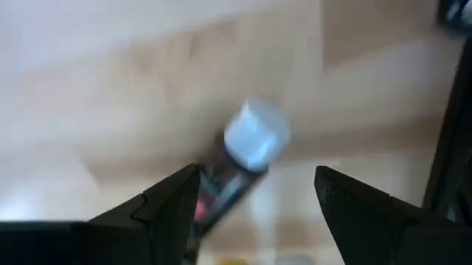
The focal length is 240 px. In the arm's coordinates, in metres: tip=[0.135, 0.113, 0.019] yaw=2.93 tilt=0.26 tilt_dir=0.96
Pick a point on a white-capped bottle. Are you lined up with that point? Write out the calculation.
White-capped bottle: at (246, 151)
Where the gripper would land: (261, 163)
Offset right in the image ≈ -0.007 m
Offset up in the image ≈ 0.006 m
Image right, in the arm's axes = (cos(yaw), sin(yaw)) = (cos(2.93), sin(2.93)) = (-0.978, 0.210)
Image up, in the arm's axes = (-sin(yaw), cos(yaw)) = (-0.210, -0.978)
Move = offset right × image right + offset up × image up = -0.007 × (-0.978, 0.210) + 0.006 × (-0.210, -0.978) = (0.006, -0.007) m
Goal = tip + move = (0.135, 0.113) + (0.006, -0.007) = (0.141, 0.106) m
Length of the move = √(0.006² + (-0.007)²) = 0.009 m
Lined up (within 0.02 m)? 0.009 < 0.02, so yes
